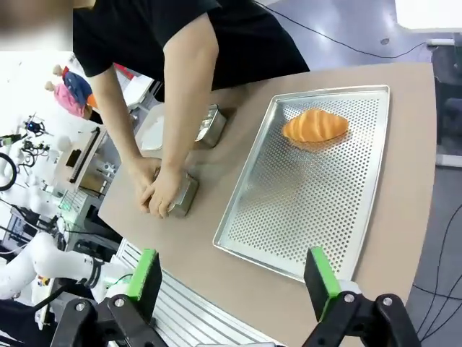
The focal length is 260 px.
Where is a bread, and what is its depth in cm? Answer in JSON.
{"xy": [315, 126], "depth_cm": 48.3}
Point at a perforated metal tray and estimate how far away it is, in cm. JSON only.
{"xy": [297, 200], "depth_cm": 48.2}
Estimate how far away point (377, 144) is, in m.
0.422
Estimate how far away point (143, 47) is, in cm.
58.9
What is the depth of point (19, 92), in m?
2.786
